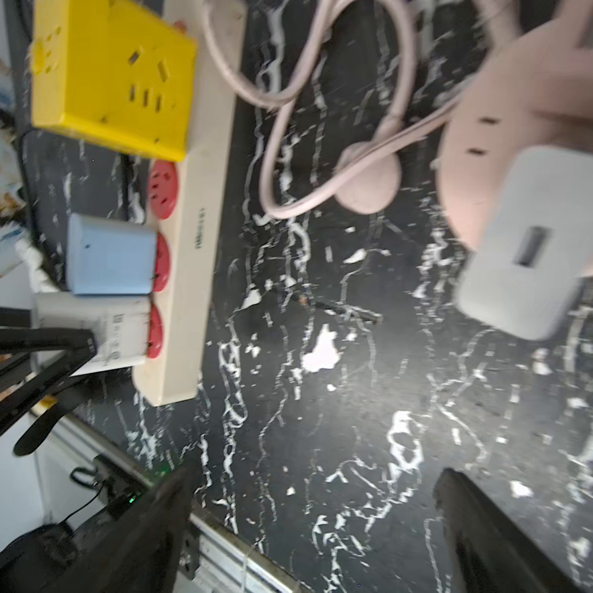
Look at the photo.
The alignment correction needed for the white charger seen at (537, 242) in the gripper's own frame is 3 in to the right and 2 in up.
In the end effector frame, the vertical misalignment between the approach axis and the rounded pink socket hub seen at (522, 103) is 4 in up.
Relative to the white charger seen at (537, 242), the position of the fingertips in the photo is lower.
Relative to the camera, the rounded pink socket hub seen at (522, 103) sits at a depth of 6 in.
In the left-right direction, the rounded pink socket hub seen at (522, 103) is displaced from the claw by 4 in to the right.
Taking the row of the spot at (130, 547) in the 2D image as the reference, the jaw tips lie above it.
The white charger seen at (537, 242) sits 4 in from the camera.
